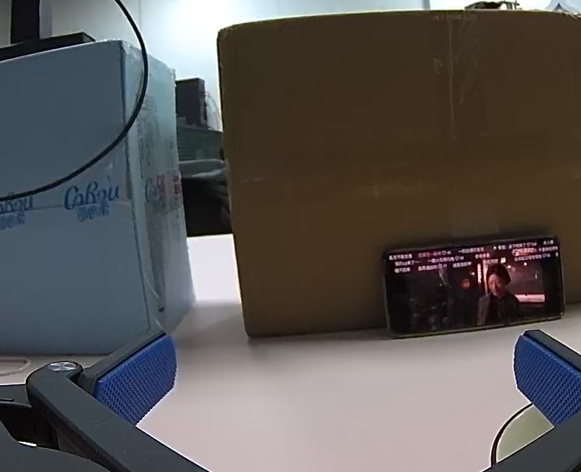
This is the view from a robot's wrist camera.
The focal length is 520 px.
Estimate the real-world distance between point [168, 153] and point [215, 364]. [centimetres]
23.0 centimeters

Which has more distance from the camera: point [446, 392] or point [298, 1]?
point [298, 1]

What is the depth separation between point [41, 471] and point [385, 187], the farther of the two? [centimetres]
39.9 centimeters

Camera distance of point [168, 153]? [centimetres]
54.1 centimeters

